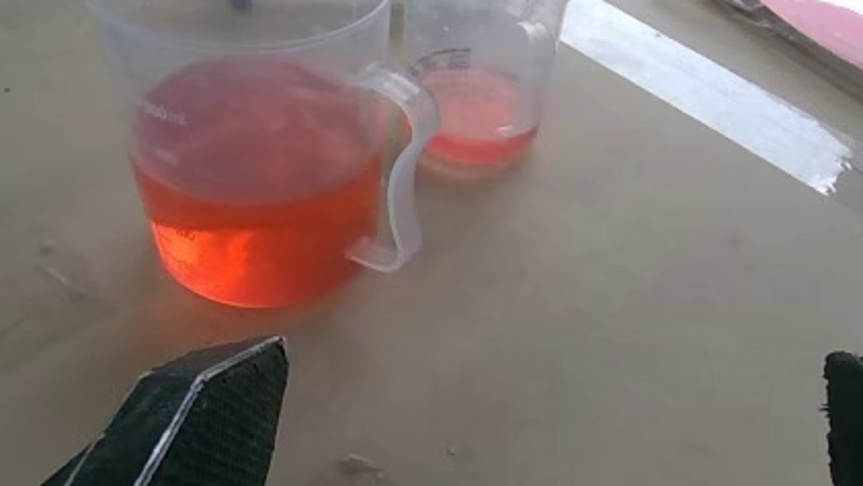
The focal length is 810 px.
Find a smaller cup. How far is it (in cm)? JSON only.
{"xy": [480, 27], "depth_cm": 31.3}
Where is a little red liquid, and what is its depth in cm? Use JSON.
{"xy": [476, 138], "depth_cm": 34.0}
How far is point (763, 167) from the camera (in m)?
0.37
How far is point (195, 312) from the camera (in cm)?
27.2
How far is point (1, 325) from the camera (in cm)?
26.2
